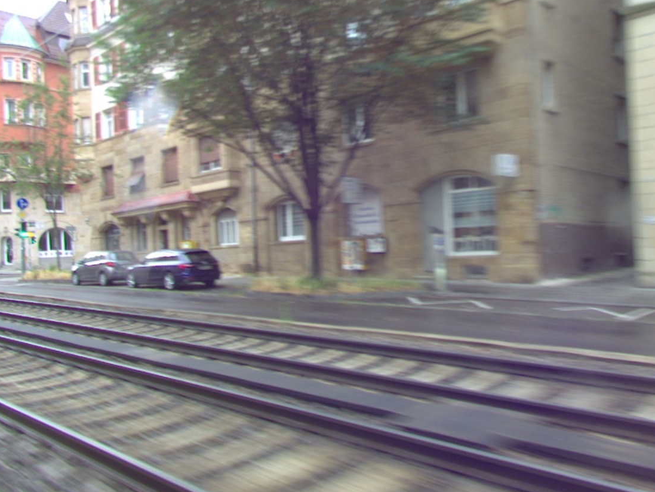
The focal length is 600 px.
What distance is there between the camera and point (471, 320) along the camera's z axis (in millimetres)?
11430

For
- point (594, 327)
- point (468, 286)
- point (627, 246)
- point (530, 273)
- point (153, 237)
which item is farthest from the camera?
point (153, 237)

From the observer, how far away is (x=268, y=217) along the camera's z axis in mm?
25024

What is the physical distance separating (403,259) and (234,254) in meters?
9.81

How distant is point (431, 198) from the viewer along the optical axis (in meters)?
19.3

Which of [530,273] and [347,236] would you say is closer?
[530,273]

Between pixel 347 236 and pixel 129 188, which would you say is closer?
pixel 347 236

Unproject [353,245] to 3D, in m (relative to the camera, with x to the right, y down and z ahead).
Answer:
(0.94, -0.03, 21.21)

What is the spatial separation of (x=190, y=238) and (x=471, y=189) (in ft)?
49.4

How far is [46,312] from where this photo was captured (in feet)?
55.6

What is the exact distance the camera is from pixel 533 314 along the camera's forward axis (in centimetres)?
1179

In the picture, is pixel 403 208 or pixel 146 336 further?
pixel 403 208

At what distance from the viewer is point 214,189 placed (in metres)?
26.7

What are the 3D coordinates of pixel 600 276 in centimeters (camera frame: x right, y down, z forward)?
(919, 99, 1938)

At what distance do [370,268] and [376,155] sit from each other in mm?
3870

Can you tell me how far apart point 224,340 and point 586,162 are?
14.3m

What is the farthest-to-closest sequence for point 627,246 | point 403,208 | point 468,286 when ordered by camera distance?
point 627,246 → point 403,208 → point 468,286

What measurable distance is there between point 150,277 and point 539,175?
47.3 ft

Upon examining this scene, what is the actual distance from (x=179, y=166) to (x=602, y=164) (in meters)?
19.4

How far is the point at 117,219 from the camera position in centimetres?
3327

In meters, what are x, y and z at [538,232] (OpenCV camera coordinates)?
(6.13, -0.39, 16.82)

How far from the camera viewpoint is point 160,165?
102 ft

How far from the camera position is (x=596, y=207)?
19.9 metres
